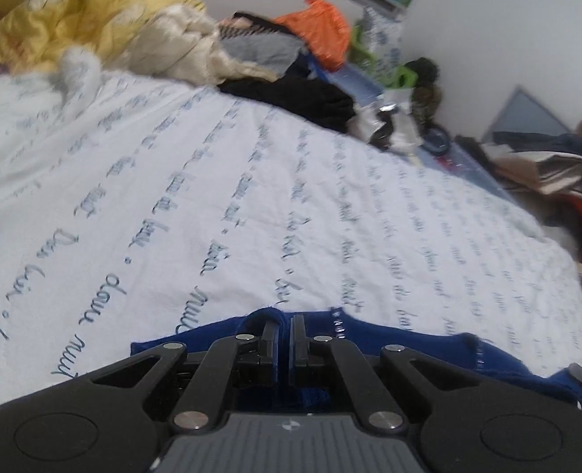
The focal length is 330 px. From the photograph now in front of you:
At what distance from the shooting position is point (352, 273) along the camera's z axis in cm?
35.8

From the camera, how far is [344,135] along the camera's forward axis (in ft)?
2.256

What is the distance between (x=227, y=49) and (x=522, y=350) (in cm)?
84.4

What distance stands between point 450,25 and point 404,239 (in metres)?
2.738

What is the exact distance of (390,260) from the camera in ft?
1.322

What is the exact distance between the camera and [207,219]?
0.332 m

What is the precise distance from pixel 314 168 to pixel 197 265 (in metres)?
0.262

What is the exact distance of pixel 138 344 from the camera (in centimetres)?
21.2

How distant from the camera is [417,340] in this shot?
30.7cm

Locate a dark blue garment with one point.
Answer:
(404, 343)

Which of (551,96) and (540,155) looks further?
(551,96)

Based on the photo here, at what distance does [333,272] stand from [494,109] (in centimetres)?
245.1

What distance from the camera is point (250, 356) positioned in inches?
3.87

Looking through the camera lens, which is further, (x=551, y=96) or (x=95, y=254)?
(x=551, y=96)

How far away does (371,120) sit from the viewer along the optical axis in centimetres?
70.8

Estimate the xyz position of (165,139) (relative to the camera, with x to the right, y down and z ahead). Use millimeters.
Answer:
(-162, -127, 400)

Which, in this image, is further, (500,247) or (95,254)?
(500,247)

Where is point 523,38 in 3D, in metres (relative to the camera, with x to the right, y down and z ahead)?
(1.697, -1.471, 1.651)
